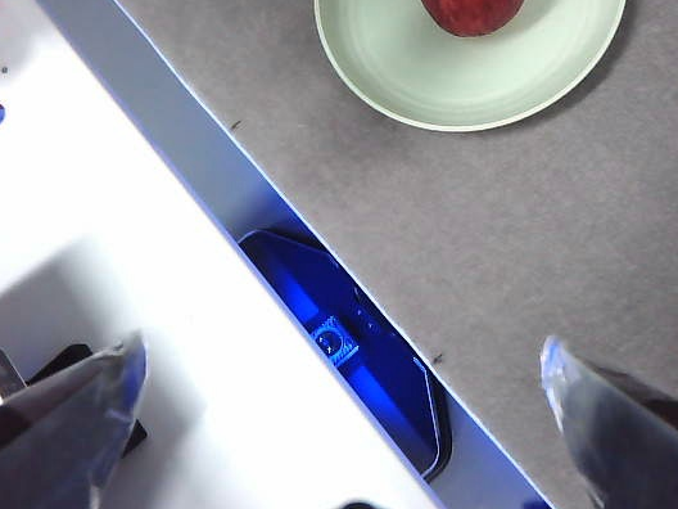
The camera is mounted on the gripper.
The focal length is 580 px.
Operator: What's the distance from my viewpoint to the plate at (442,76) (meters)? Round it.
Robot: 0.40 meters
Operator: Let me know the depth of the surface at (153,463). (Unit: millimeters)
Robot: 407 millimeters
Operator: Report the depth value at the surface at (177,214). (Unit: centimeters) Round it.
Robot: 42 centimeters
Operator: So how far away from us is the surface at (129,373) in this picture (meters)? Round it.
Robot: 0.12 meters
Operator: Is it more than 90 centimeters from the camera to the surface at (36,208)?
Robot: Nope
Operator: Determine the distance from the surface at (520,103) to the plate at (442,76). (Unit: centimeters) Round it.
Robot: 6 centimeters
